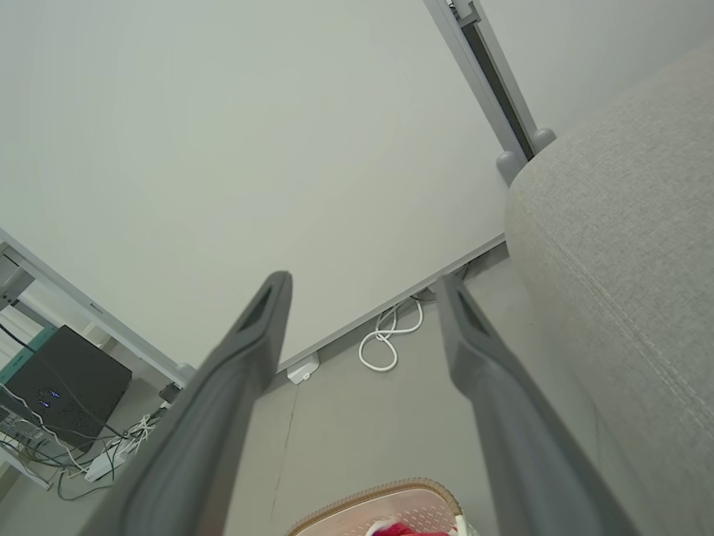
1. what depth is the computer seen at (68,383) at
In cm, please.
176 centimeters
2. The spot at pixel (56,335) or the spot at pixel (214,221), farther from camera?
The spot at pixel (56,335)
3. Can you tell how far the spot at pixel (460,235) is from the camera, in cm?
79 centimeters
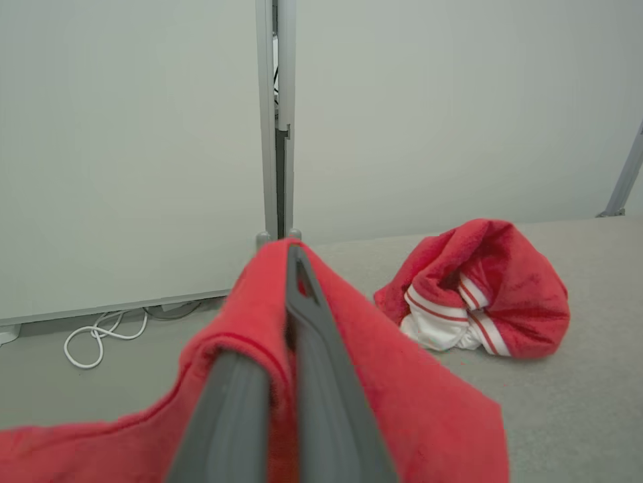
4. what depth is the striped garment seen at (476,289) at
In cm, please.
30 centimeters
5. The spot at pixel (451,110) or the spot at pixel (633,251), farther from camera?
The spot at pixel (451,110)
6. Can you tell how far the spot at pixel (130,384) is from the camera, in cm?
67 centimeters
